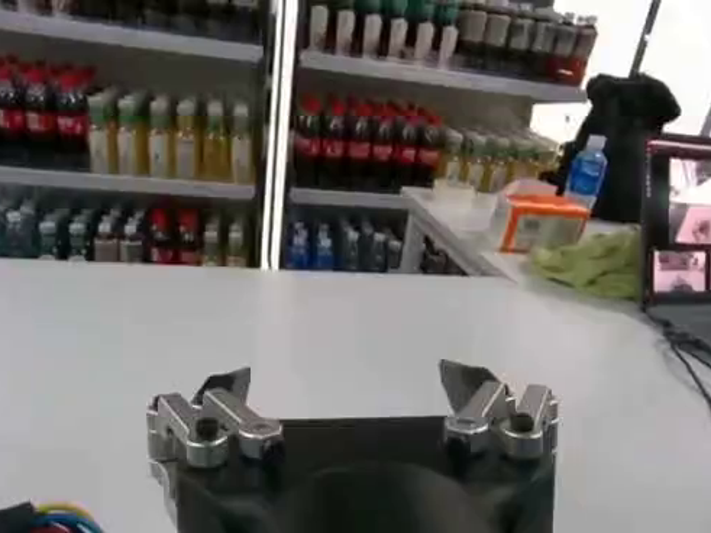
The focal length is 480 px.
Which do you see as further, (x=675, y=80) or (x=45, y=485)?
(x=675, y=80)

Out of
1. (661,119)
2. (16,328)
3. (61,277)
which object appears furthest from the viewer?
(661,119)

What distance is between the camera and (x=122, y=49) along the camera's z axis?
4.683ft

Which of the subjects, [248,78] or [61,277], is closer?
[61,277]

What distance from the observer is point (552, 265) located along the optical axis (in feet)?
2.497

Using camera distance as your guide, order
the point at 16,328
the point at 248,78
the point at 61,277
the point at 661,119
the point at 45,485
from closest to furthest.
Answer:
1. the point at 45,485
2. the point at 16,328
3. the point at 61,277
4. the point at 661,119
5. the point at 248,78

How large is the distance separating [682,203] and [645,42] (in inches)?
34.74

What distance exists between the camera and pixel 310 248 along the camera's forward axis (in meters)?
1.457

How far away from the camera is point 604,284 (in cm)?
72.8

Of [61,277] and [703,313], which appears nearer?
[61,277]

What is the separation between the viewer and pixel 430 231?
3.674ft

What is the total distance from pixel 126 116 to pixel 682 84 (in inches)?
89.53

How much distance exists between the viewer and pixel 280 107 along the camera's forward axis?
3.723ft

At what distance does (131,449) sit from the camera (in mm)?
321

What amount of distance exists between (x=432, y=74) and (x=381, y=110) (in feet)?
0.577

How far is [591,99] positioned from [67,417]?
1.330 meters

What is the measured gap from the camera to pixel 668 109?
1303 mm

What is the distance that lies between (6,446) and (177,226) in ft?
3.675

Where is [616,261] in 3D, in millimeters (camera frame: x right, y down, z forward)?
(393, -7, 736)

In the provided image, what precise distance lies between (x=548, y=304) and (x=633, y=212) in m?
0.711

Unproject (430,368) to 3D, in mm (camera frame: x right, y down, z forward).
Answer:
(74, 101, 474)

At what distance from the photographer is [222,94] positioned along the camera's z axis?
155.4 centimetres

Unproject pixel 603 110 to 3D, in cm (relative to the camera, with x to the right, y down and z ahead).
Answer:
(61.4, -38.5, 121.3)
